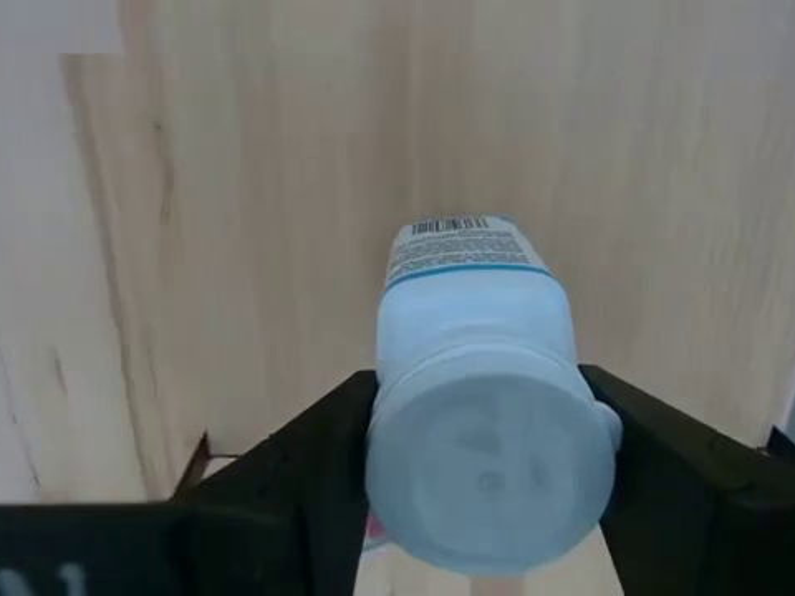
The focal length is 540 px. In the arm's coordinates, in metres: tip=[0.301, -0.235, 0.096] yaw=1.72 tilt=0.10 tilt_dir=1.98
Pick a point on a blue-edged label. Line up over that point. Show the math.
Blue-edged label: pixel (462, 250)
Going straight down, the gripper lands at: (471, 391)
Offset right in the picture ≈ -0.001 m
Offset up in the picture ≈ 0.027 m
Picture right, in the arm's axes = (cos(yaw), sin(yaw)) = (cos(1.72), sin(1.72)) = (-0.149, 0.989)
Picture up, in the arm's axes = (-sin(yaw), cos(yaw)) = (-0.989, -0.149)
Move = offset right * picture right + offset up * picture up = -0.001 * (-0.149, 0.989) + 0.027 * (-0.989, -0.149) = (-0.027, -0.005) m
Goal = tip + move = (0.301, -0.235) + (-0.027, -0.005) = (0.274, -0.240) m
Distance to move = sqrt((-0.027)^2 + (-0.005)^2) = 0.027 m
Lined up already (within 0.02 m)? 0.027 >= 0.02, so no
